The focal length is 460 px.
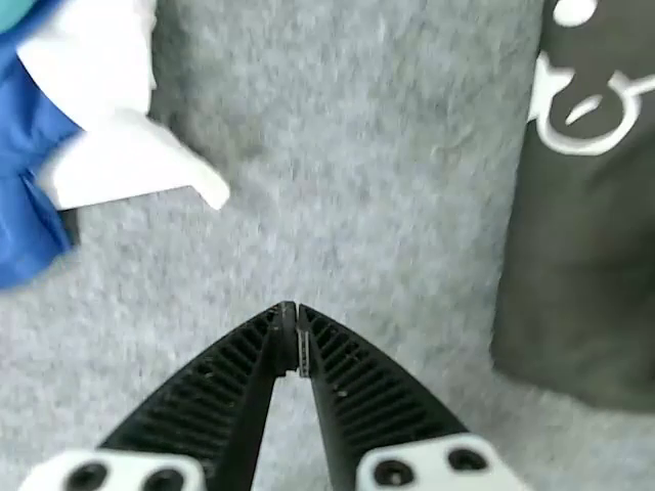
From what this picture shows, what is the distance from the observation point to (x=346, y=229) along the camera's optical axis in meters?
0.20

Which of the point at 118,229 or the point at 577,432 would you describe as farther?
the point at 577,432

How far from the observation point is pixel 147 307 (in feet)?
0.71

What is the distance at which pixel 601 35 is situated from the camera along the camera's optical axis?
16.8 cm

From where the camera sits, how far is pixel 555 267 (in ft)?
0.66

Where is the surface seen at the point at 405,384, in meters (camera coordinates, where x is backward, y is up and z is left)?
(-0.095, -0.030, -0.019)

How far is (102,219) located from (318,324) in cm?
12.3

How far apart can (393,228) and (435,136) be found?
0.04 m

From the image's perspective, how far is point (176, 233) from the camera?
20.2cm

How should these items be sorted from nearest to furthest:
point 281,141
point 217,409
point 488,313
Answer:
1. point 217,409
2. point 281,141
3. point 488,313

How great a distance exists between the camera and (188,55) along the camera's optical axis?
17.2 cm

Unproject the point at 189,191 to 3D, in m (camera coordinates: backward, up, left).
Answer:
(-0.194, 0.020, 0.052)

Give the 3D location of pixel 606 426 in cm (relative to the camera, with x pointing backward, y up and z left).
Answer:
(-25.0, -10.0, -15.7)

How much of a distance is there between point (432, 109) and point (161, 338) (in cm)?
16.1

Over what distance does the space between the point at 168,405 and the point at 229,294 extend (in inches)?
4.96

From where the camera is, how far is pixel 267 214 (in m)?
0.20

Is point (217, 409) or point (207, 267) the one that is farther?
point (207, 267)

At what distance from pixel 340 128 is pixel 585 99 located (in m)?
0.09

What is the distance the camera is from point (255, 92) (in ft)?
0.58

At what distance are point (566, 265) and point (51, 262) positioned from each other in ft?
0.70

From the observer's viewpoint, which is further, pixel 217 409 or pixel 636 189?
pixel 636 189

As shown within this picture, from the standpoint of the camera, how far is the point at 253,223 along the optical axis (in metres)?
0.20

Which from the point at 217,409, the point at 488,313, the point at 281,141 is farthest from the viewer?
the point at 488,313
